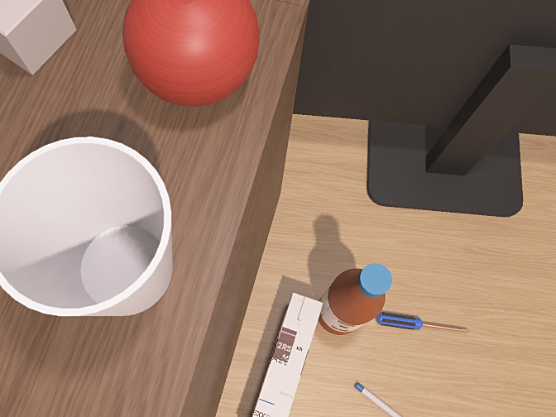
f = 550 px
Input: Estimate the distance from the camera to the bottle at <354, 299>. Use metres. Use a full sentence.
Output: From the look of it, the bottle at <354, 299> is 0.562 meters from the camera.
Input: Estimate the distance from the camera to the monitor at <461, 89>. Use metres. Use a full sentence.
Output: From the look of it, the monitor at <461, 89> is 0.632 meters from the camera.
Input: Estimate the distance from the camera to the cup at <81, 230>. Use metres. Use a full sentence.
Output: From the look of it, the cup at <81, 230> is 0.312 meters from the camera.
Input: Estimate the distance from the camera to the screwdriver at <409, 322>. Use metres. Use a full sentence.
Output: From the look of it, the screwdriver at <409, 322> is 0.720 meters from the camera.
Input: Estimate the distance from the camera to the point at <458, 146>. Use metres. Use a full sentence.
Output: From the look of it, the point at <458, 146> is 0.708 meters from the camera.
Input: Estimate the distance from the camera to the point at <385, 165>. Use metres. Use a full sentence.
Output: From the look of it, the point at <385, 165> is 0.796 meters from the camera.
Input: Report the depth value at the point at <160, 133>. Use metres. Use a full sentence.
Output: From the lens, the point at <160, 133> is about 0.357 meters away.
Input: How much farther into the scene does the point at <254, 207> lie than the point at <170, 410>? Use metres. Use a full sentence.
Output: Taking the point at <170, 410> as the reference, the point at <254, 207> is farther away by 0.107 meters.
